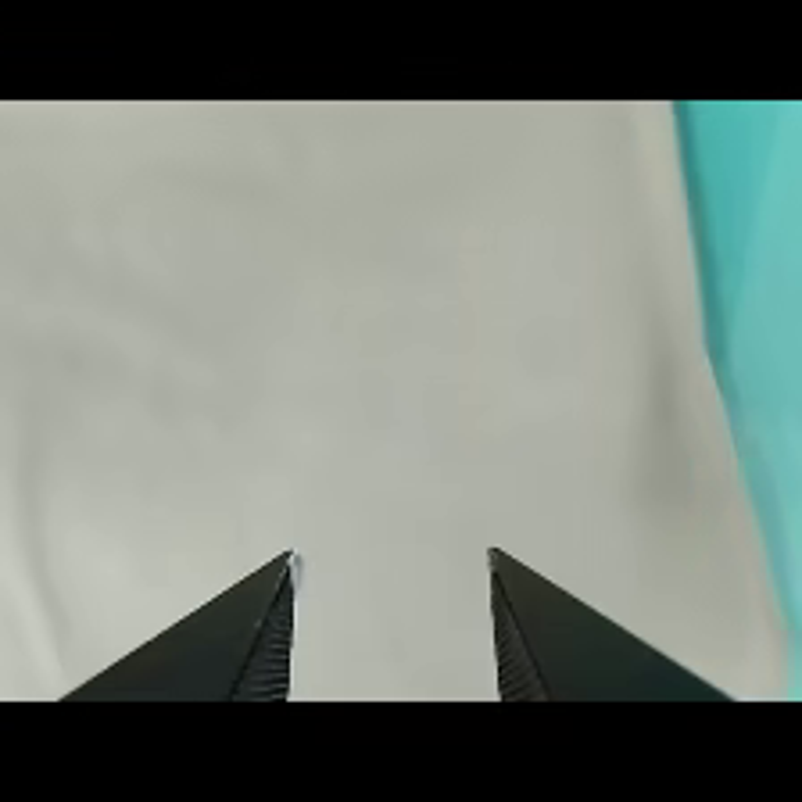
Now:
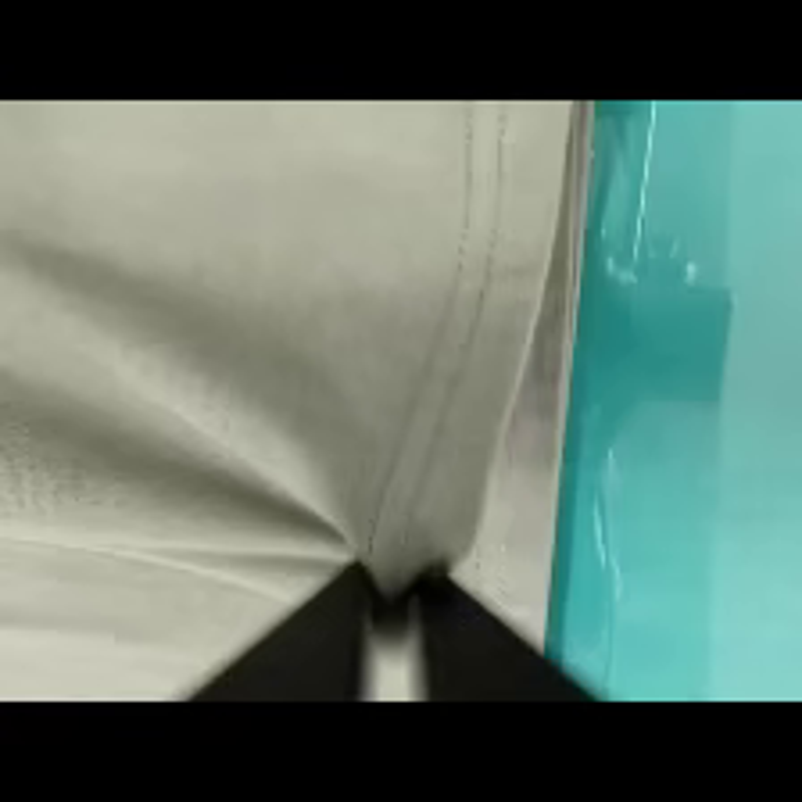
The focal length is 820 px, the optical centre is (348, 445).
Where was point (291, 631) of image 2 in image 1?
on the gripper
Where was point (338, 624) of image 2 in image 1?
on the gripper
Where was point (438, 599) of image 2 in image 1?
on the gripper
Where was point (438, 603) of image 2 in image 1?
on the gripper
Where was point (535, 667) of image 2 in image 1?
on the gripper
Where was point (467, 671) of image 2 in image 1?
on the gripper
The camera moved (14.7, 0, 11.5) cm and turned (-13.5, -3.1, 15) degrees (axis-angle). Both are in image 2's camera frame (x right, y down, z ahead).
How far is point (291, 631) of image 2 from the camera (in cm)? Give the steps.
Match in image 1: it moves with the camera, so can't triangulate
Estimated depth ~ 12.6 cm
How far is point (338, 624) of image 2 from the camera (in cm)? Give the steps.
Match in image 1: it moves with the camera, so can't triangulate
Estimated depth ~ 13.0 cm
